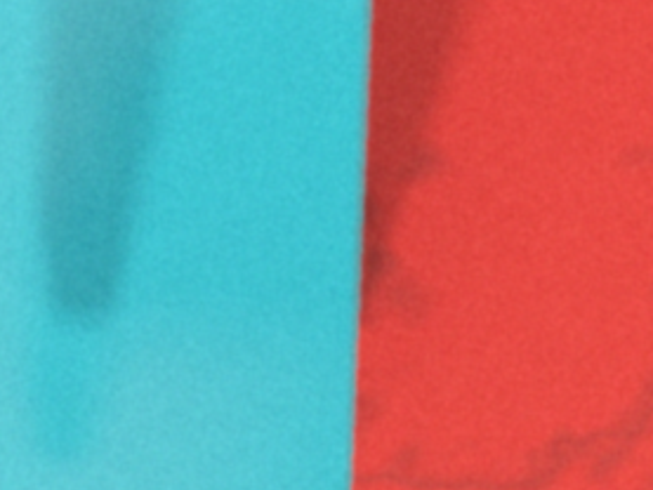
The box at (x=161, y=220) lies at roughly 10.4 centimetres from the camera.
In the real scene, the box at (x=161, y=220) and pixel (x=545, y=97) are separated by 6.4 centimetres, point to point.
The nearer to the camera, of pixel (x=562, y=288) and pixel (x=309, y=1), is pixel (x=309, y=1).
From where the picture was taken, pixel (x=545, y=97) is about 14.6 centimetres away.
